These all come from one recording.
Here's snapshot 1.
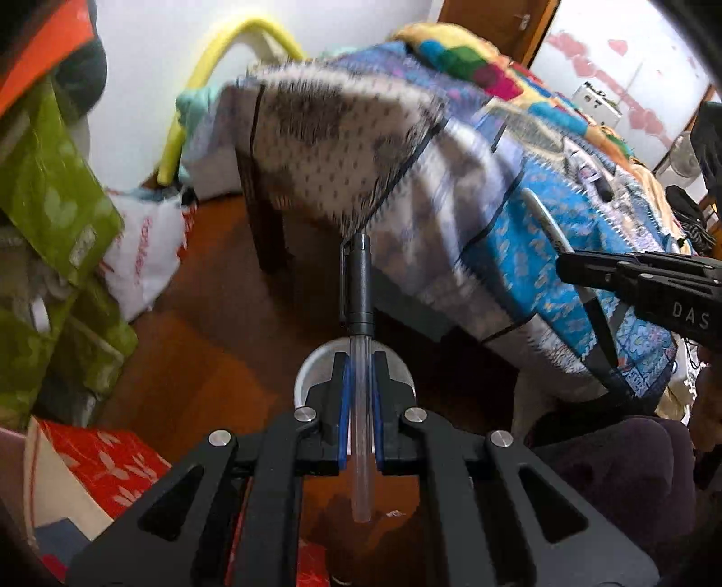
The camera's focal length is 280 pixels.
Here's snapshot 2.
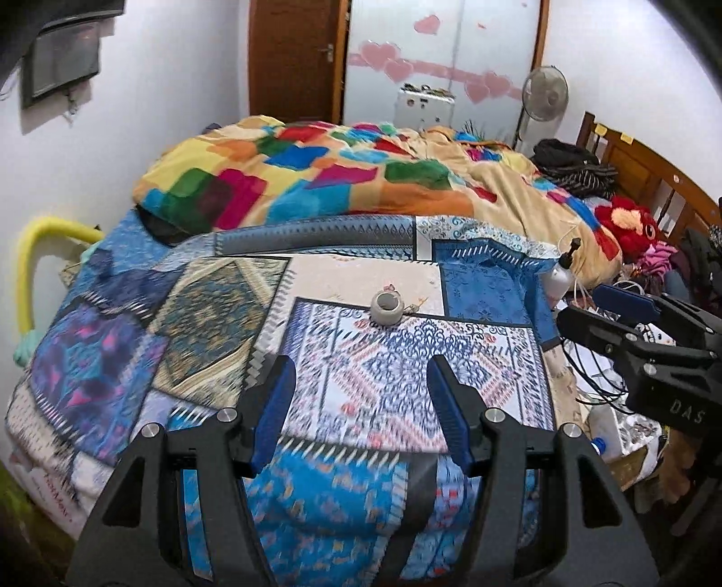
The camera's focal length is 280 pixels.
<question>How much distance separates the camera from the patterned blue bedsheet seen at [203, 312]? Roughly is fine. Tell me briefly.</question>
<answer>The camera is 328mm from the patterned blue bedsheet seen at [203, 312].</answer>
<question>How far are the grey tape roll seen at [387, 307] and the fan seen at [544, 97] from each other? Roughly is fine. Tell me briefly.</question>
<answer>About 1836mm, straight-line.</answer>
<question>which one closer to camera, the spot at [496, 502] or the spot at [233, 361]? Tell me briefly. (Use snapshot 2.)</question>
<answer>Should be the spot at [496, 502].</answer>
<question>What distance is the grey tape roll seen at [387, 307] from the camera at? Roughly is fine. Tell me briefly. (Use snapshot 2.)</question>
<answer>Approximately 335mm.</answer>
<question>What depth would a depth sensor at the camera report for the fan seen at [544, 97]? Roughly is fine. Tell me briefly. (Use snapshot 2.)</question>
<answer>I'd say 1124mm.</answer>
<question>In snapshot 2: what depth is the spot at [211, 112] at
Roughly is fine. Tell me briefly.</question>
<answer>About 1640mm from the camera.</answer>
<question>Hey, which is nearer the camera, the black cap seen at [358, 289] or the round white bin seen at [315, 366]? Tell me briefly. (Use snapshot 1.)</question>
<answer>The black cap, it seems.</answer>
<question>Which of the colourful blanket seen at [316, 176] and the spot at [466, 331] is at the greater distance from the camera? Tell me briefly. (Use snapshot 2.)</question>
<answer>The colourful blanket seen at [316, 176] is farther.</answer>
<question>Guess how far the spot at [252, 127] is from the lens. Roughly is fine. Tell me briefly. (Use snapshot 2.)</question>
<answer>The spot at [252, 127] sits about 813mm away.</answer>
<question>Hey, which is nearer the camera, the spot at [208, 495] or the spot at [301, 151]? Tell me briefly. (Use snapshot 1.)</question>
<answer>The spot at [208, 495] is closer to the camera.</answer>
